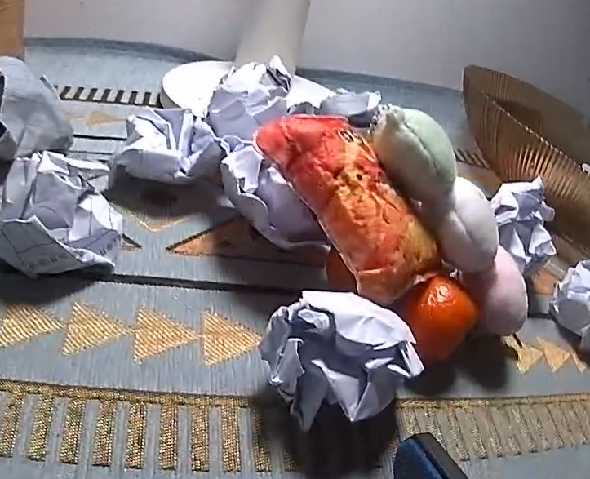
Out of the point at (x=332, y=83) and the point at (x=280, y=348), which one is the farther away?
That would be the point at (x=332, y=83).
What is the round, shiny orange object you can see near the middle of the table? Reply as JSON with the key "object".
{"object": "orange citrus fruit, such as a mandarin"}
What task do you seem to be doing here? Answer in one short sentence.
I seem to be picking up or sorting items from a cluttered table.
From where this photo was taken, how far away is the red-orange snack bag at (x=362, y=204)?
About 7.3 inches from the camera.
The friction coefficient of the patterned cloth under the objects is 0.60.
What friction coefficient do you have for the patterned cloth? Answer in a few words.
It is 0.60.
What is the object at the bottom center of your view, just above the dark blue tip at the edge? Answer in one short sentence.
It is a crumpled ball of white paper.
